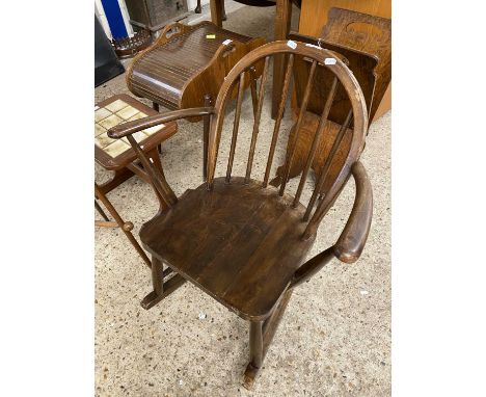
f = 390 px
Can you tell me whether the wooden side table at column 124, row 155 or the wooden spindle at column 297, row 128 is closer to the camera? wooden spindle
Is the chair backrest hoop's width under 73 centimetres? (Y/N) Y.
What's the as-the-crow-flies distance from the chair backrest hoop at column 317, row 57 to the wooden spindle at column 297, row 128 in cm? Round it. 18
